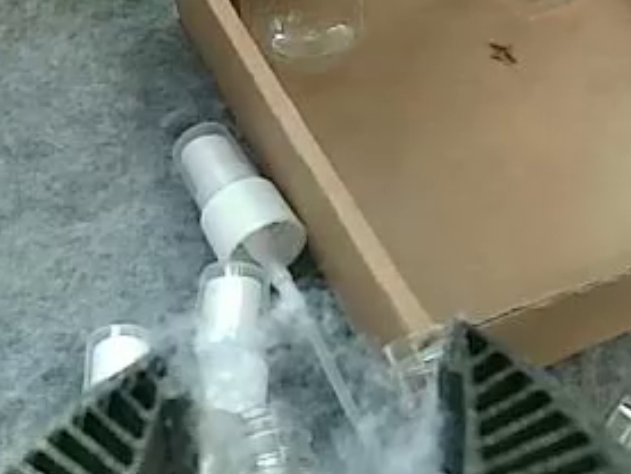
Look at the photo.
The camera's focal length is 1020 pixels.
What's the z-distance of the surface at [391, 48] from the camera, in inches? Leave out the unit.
12

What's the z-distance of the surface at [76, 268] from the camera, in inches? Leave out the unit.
10

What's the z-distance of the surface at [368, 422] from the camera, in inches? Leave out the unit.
9

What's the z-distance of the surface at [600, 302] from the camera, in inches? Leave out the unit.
9

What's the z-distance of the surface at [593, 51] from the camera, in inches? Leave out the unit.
12

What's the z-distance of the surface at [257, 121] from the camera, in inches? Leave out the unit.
10

